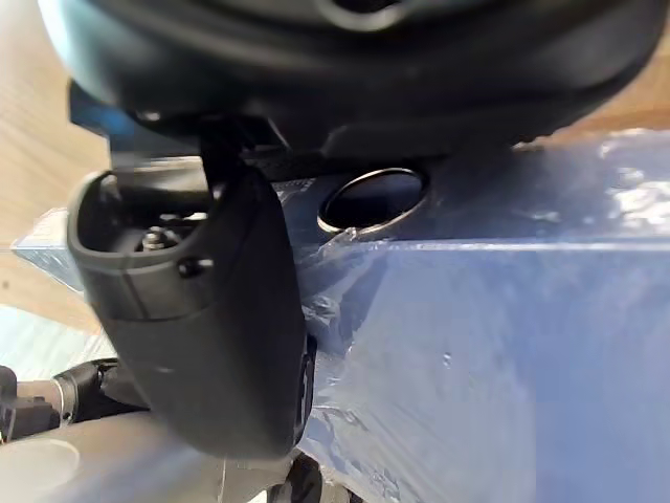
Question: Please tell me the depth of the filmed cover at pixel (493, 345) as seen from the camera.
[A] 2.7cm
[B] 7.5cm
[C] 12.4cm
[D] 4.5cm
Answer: [B] 7.5cm

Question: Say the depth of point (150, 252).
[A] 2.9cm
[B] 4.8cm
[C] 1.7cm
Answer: [B] 4.8cm

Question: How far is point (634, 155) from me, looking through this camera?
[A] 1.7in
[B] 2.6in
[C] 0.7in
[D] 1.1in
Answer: [B] 2.6in

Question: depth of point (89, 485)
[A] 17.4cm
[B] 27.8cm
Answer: [A] 17.4cm

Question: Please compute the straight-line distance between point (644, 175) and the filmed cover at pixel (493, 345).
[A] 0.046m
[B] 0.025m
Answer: [A] 0.046m

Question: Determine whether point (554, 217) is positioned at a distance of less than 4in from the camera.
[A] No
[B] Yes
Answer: [B] Yes

